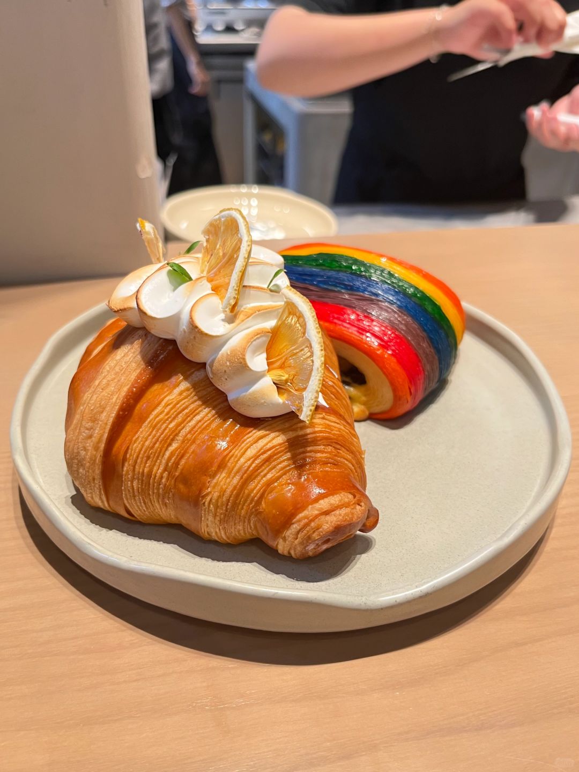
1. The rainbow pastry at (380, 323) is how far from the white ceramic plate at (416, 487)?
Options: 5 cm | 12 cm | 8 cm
8 cm
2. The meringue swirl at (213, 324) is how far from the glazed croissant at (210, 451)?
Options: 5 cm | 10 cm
5 cm
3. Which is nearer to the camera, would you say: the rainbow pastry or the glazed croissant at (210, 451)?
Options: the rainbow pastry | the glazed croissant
the glazed croissant
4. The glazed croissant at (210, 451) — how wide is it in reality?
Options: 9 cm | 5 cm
9 cm
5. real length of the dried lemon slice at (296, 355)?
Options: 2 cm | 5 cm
5 cm
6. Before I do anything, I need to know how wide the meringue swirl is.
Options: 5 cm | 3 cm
5 cm
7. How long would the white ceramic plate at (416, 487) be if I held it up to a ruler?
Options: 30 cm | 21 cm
21 cm
